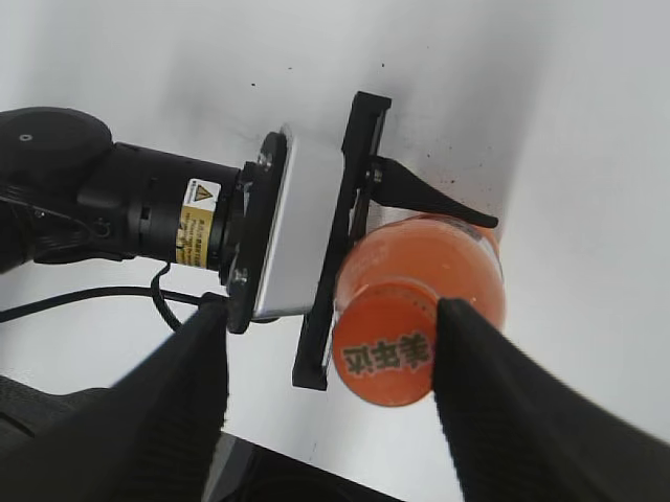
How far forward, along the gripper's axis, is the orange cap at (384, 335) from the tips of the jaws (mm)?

6 millimeters

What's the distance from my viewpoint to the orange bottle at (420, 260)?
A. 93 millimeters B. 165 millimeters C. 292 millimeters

B

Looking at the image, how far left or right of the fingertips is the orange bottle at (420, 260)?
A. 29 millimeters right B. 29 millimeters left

A

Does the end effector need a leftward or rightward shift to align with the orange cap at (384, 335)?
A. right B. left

A

